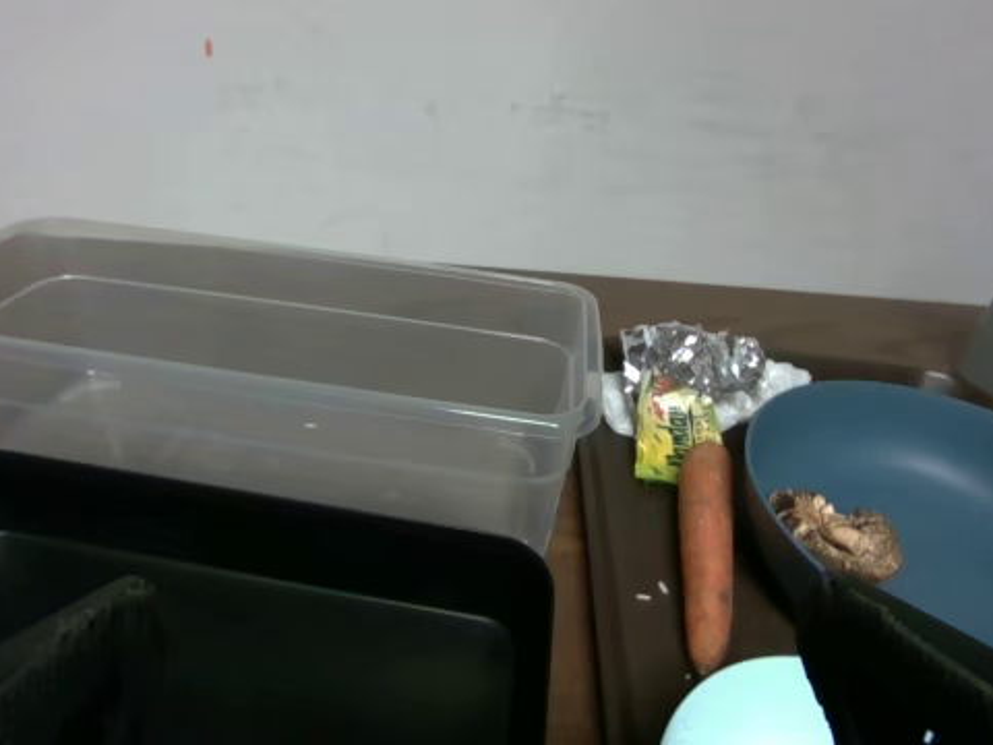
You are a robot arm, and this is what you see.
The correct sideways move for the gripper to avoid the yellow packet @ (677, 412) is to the left.
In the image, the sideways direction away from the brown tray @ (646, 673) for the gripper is left.
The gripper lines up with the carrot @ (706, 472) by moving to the right.
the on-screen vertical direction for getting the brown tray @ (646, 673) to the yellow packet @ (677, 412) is up
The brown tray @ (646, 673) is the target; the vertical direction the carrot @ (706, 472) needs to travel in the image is down.
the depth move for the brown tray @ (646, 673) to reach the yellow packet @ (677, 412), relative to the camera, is farther
